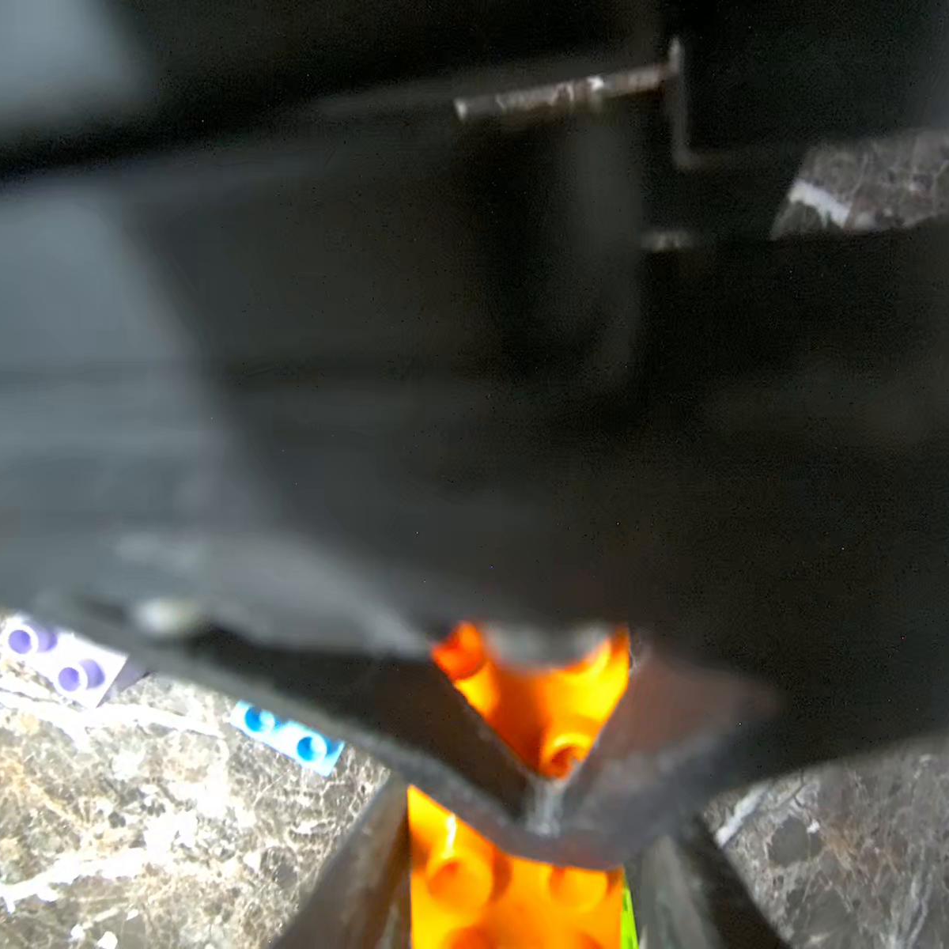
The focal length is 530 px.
| depth of the orange crossbar near [508, 897] | 8 centimetres |
